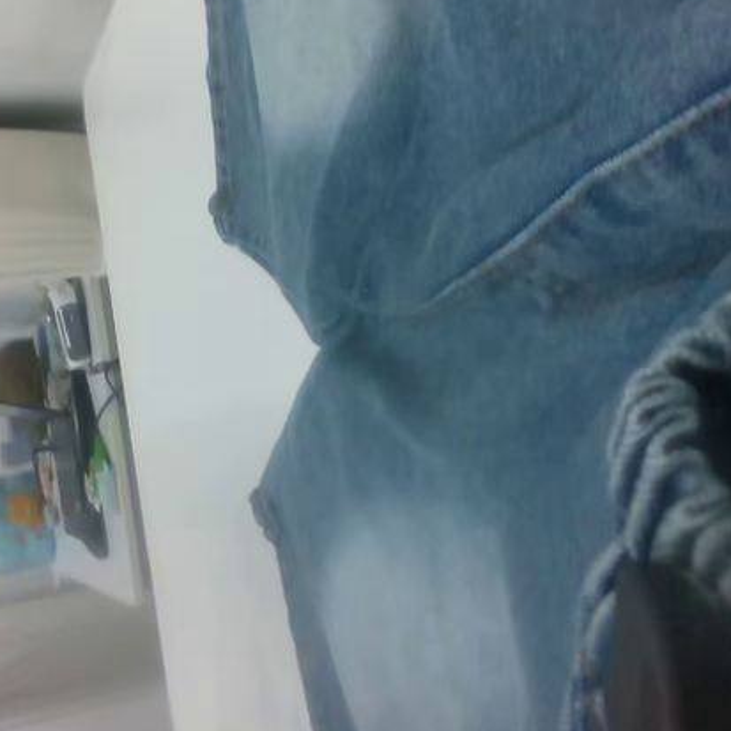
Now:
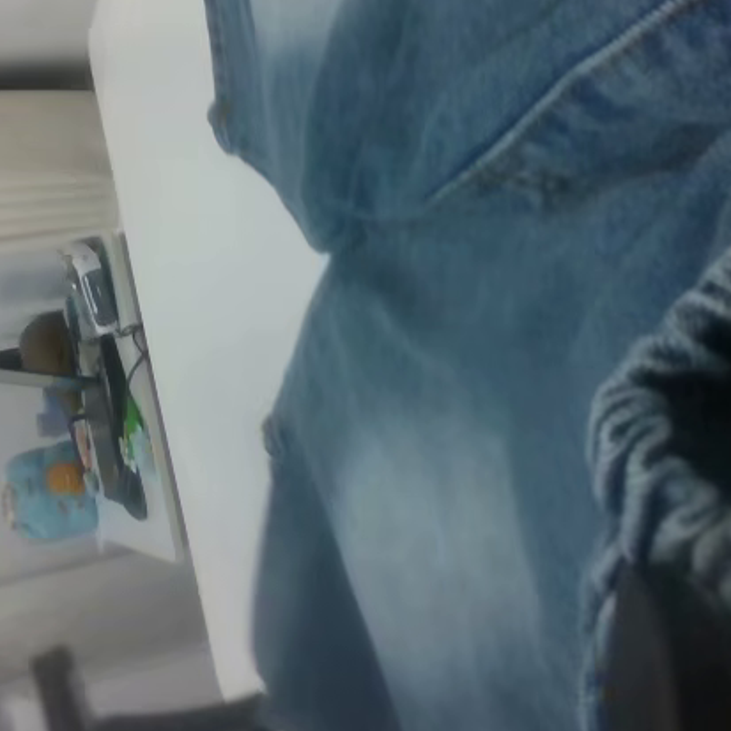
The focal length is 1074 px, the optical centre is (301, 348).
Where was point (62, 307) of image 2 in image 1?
[33, 335]
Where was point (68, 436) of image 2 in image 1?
[30, 466]
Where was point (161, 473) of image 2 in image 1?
[127, 517]
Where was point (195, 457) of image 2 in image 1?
[166, 509]
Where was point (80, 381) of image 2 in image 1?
[47, 413]
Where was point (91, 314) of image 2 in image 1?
[63, 347]
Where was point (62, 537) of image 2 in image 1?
[18, 569]
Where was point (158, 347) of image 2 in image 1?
[135, 396]
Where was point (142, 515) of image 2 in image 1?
[102, 554]
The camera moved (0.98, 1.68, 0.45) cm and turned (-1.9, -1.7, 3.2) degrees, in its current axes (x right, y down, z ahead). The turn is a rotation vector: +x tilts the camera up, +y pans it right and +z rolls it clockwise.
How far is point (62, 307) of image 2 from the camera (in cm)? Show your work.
Match in image 1: (33, 335)
Lens distortion: small
Without the rotation = (33, 335) rotated by (1.9, 1.7, -3.2) degrees = (65, 314)
Disparity in y = 314 − 307 = 7 px, too small to triangulate
Depth by eye ≈ 248.2 cm
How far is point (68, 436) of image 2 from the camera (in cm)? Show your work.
Match in image 1: (30, 466)
Lens distortion: small
Without the rotation = (30, 466) rotated by (1.9, 1.7, -3.2) degrees = (70, 443)
Disparity in y = 443 − 436 = 7 px, too small to triangulate
Depth by eye ≈ 260.1 cm
